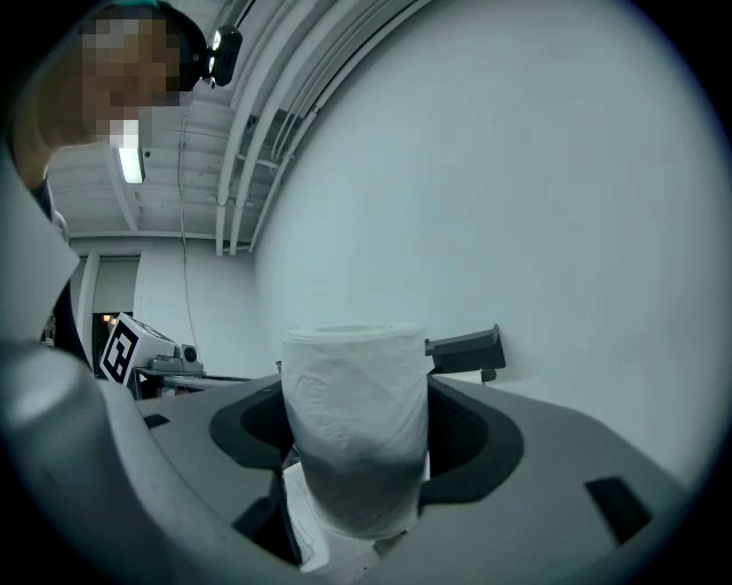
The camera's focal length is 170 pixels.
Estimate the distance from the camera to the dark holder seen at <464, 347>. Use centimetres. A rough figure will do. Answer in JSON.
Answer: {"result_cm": 28}
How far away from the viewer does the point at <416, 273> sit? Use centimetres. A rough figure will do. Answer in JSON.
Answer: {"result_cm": 46}
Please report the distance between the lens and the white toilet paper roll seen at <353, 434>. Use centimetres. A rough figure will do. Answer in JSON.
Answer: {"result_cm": 6}
